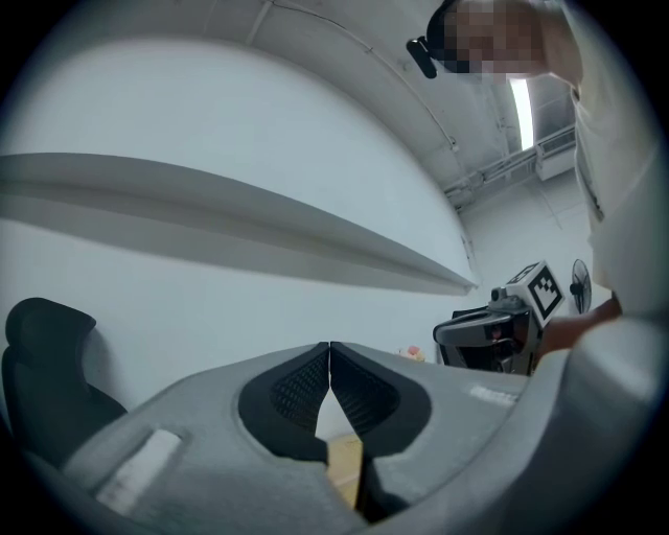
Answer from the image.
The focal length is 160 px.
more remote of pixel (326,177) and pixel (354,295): pixel (354,295)
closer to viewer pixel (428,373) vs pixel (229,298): pixel (428,373)
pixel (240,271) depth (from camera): 40.2cm
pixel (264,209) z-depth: 39.9cm
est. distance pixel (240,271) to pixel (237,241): 8.8cm
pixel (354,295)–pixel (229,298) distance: 44.3cm
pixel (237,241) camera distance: 41.5cm
